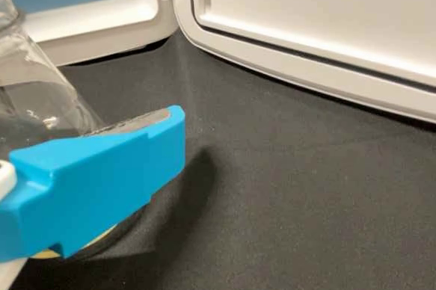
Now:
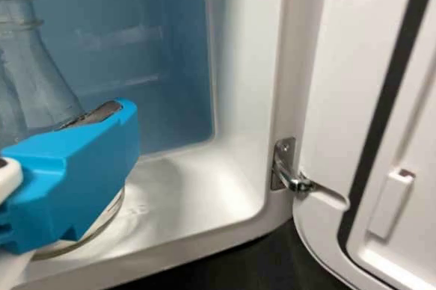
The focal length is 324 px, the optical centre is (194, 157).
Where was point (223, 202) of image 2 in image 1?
[136, 15]
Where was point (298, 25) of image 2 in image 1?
out of view
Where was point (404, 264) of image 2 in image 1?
[219, 14]
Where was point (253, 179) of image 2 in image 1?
out of view
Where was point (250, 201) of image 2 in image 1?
[152, 11]
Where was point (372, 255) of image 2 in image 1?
[207, 15]
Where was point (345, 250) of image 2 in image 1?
[195, 18]
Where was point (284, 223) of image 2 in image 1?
[176, 29]
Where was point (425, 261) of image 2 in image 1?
[224, 5]
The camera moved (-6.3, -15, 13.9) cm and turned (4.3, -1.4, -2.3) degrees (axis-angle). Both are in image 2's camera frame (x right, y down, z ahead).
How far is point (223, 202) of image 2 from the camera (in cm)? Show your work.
Match in image 1: (136, 15)
Lens distortion: small
With the camera's turn undone = (136, 15) rotated by (-4.3, 1.4, 2.3) degrees = (151, 42)
Disparity in y = 42 - 202 = -160 px
Pixels from centre = 42 - 157 = -115 px
Depth = (focal length · move down - pixels from centre · move ahead) / disparity = (324 · (-15) - (-115) · 13.9) / (-160) = (-4860 - (-1598.5)) / (-160) = -3261.5 / (-160) = 20.4 cm
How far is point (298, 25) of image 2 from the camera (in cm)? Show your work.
Match in image 1: out of view, so can't triangulate
Estimated depth ≈ 13.2 cm
